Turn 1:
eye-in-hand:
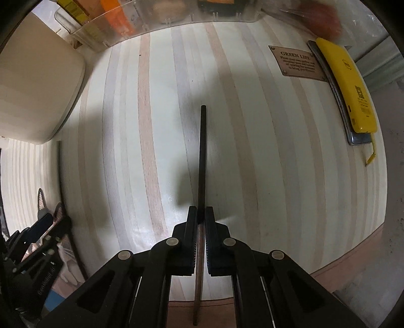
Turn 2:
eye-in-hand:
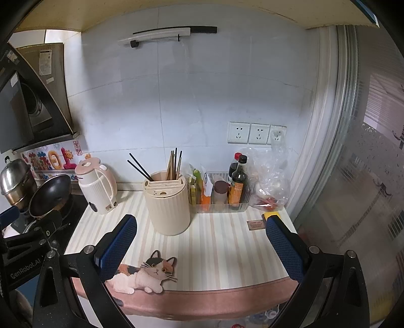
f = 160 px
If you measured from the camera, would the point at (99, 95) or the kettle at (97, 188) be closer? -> point at (99, 95)
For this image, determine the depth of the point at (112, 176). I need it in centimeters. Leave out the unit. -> 55.6
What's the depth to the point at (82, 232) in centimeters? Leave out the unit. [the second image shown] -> 49.6
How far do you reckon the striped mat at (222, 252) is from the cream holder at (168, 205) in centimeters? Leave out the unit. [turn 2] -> 25.9
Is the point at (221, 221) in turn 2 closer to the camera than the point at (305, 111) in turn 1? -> No.
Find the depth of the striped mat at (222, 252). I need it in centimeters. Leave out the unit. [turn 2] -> 49.2
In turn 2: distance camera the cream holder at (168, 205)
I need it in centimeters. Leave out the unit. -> 45.3
